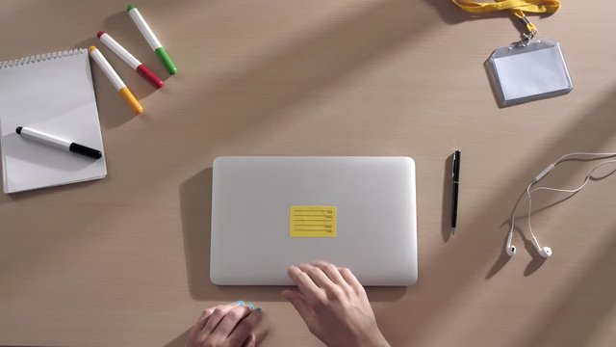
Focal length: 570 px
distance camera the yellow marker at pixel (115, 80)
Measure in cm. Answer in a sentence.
The yellow marker at pixel (115, 80) sits about 89.3 cm away.

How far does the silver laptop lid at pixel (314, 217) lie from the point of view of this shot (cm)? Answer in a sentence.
The camera is 83.1 cm from the silver laptop lid at pixel (314, 217).

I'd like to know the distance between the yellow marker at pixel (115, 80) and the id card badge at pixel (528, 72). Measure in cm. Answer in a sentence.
It's about 63.8 cm.

